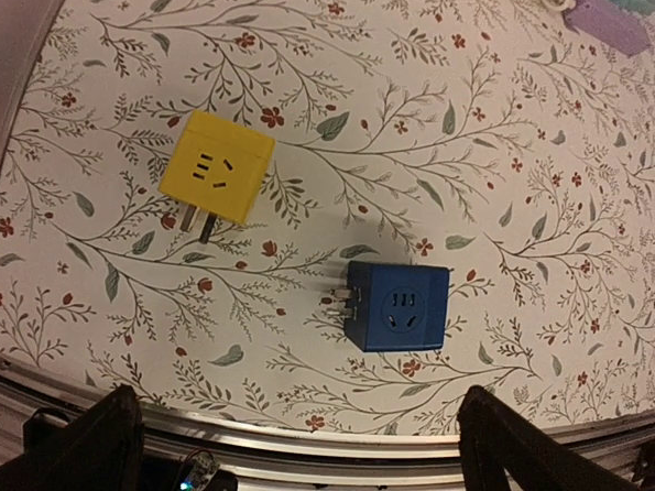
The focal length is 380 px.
### If you guide a person sharing the camera's view toward the yellow plug at (216, 171) by clock directions, with 12 straight ahead, is it closer to 9 o'clock or 3 o'clock?
9 o'clock

### In image pixels, stepping by dx = x of the yellow plug at (216, 171) minus x of the blue cube plug at (396, 303) moves you which way, left or right?
left

### Sweeping upward from the bottom border of the picture, would the blue cube plug at (396, 303) be reached after the yellow plug at (216, 171)?
no

### Were the photo printed and hung upside down on a wall, which of the yellow plug at (216, 171) or the blue cube plug at (396, 303) would be seen nearer the floor?
the yellow plug

